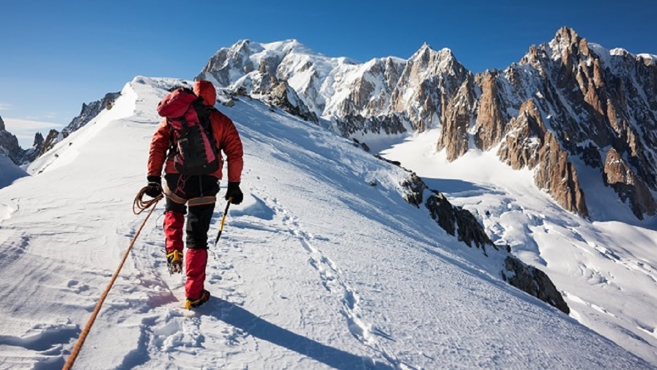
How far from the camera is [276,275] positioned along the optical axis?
595 cm

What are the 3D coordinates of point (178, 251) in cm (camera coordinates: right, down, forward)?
(-200, 89, 484)

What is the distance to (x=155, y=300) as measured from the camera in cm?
441

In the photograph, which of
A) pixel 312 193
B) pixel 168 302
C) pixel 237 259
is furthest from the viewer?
pixel 312 193

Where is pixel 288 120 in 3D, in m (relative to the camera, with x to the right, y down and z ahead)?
(-4.64, -7.38, 41.66)

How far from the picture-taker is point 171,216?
4.85 meters

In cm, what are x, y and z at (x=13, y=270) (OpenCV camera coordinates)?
(-355, 96, 407)

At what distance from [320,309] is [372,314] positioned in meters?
0.86

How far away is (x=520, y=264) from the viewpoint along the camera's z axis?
34.2 meters

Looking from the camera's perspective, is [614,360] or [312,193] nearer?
[614,360]

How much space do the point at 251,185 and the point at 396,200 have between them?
18828 millimetres

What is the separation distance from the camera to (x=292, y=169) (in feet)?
68.8

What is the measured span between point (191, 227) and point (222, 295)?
1.03 metres

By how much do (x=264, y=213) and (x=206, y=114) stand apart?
546cm

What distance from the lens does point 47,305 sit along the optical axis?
369 centimetres

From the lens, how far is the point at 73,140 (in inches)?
1096

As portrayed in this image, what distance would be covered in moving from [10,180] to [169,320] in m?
14.5

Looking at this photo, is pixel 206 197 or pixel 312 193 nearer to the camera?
pixel 206 197

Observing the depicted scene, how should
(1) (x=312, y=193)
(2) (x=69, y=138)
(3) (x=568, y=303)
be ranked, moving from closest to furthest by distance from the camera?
(1) (x=312, y=193)
(2) (x=69, y=138)
(3) (x=568, y=303)

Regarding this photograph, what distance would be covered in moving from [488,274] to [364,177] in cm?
1687

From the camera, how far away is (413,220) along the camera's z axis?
2619cm

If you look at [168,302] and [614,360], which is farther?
[614,360]

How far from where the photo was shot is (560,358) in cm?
639
